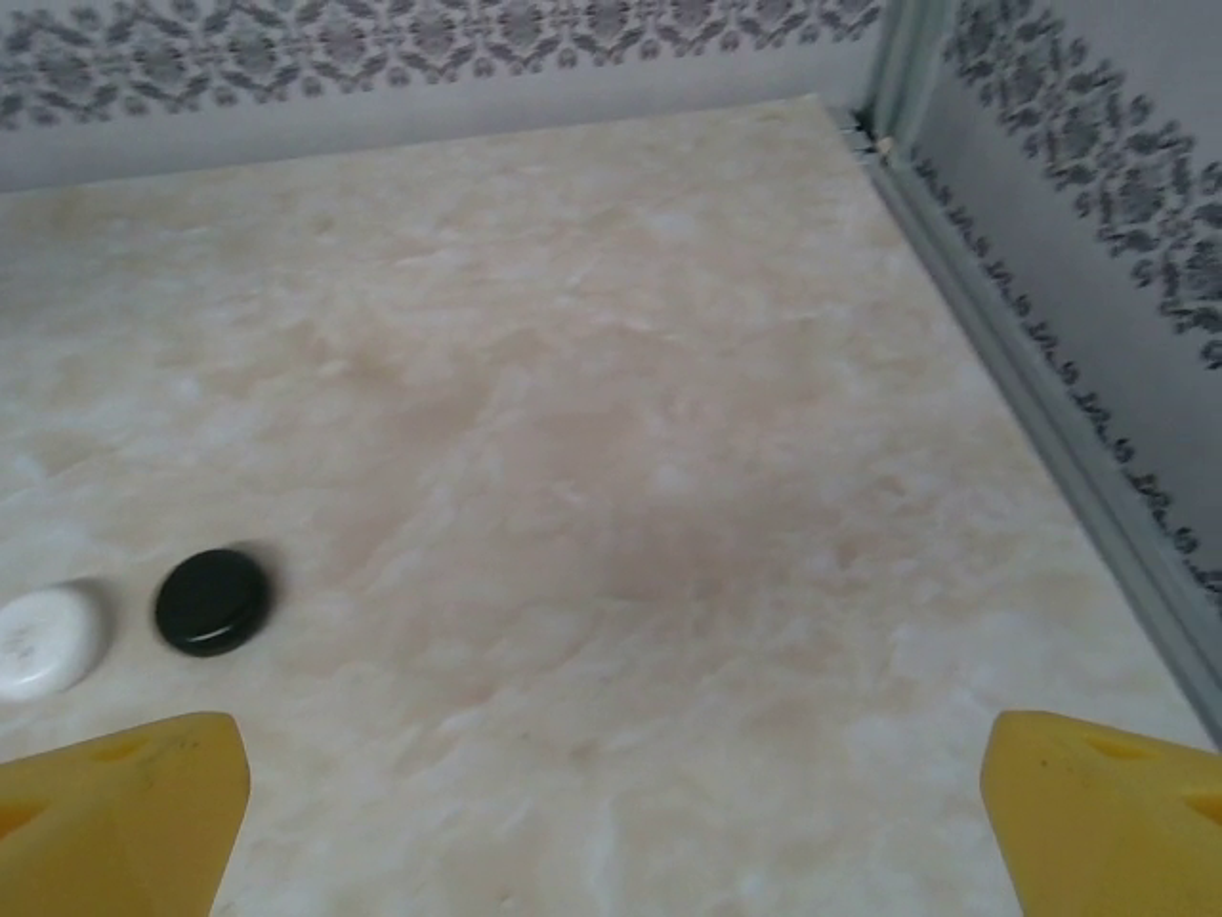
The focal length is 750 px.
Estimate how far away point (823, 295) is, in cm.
45.0
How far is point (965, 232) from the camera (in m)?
0.539
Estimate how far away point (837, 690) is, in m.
0.314
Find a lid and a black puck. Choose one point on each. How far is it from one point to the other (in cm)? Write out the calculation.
Lid: at (52, 631), depth ≈ 31.4 cm
Black puck: at (214, 600), depth ≈ 32.1 cm
Gap across the image ≈ 6.7 cm
Depth gap = 32.1 - 31.4 = 0.7 cm
Distance = √(gap across the image² + depth gap²) = √(6.7² + 0.7²) = 6.7 cm
